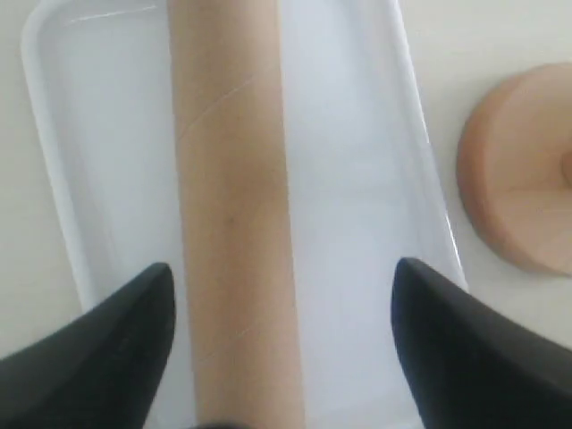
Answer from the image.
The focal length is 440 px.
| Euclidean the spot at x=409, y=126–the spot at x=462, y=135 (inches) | 1.3 |
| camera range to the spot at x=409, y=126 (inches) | 9.8 |
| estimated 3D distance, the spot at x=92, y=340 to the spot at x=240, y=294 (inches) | 4.3 |
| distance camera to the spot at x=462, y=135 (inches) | 10.1 |
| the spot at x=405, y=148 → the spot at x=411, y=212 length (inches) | 1.4 |
